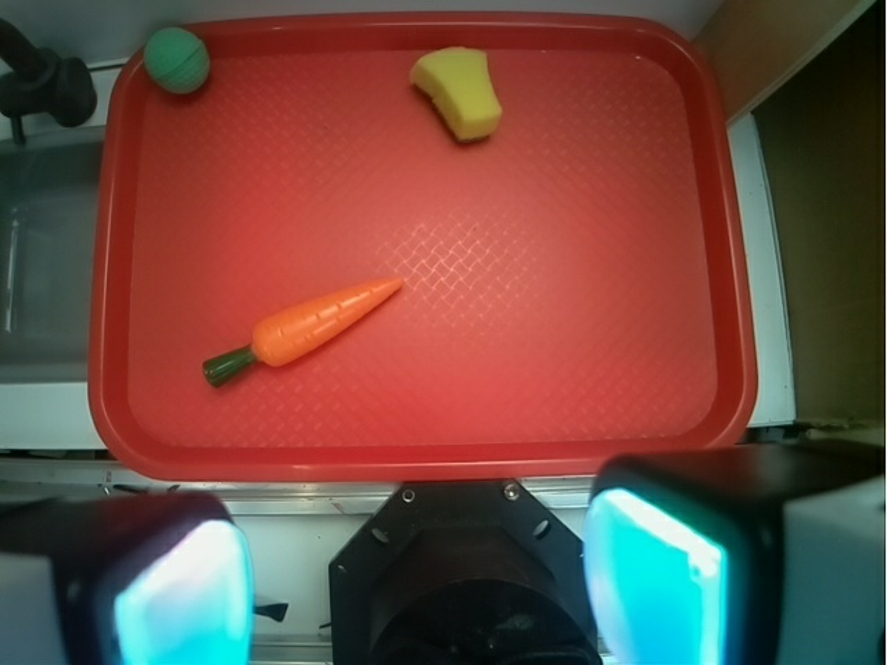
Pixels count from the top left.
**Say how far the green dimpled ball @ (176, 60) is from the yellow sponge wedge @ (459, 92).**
About 18.3 cm apart.

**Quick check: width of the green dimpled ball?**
Something like 4.3 cm.

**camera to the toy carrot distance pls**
It's roughly 27.4 cm from the lens.

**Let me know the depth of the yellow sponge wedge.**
That's 28.6 cm.

